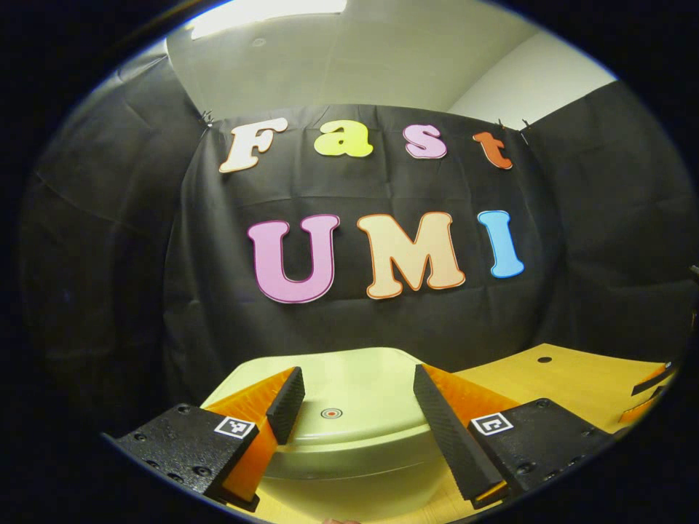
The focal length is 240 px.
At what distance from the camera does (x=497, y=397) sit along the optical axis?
0.255 feet

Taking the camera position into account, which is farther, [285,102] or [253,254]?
[285,102]

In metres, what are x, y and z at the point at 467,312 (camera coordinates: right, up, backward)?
(0.396, -0.193, -0.685)

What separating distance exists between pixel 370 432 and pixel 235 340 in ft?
2.285

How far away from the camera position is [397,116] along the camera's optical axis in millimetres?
832

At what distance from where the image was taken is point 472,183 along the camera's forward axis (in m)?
0.771

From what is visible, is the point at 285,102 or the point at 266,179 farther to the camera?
the point at 285,102

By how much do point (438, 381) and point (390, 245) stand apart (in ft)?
2.053

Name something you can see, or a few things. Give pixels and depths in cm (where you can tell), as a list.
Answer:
- table [550,386]
- lid [360,429]: 9.8 cm

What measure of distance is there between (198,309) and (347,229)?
1.965 feet

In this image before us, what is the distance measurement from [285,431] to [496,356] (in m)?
0.859

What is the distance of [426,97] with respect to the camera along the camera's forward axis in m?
1.580

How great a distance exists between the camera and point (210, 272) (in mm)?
679

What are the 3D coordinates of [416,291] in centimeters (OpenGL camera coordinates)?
(20.8, -10.5, -69.4)

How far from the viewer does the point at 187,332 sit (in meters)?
0.635

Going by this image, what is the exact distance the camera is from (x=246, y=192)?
726 millimetres

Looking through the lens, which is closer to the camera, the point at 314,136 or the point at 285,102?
the point at 314,136

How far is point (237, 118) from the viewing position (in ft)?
2.596
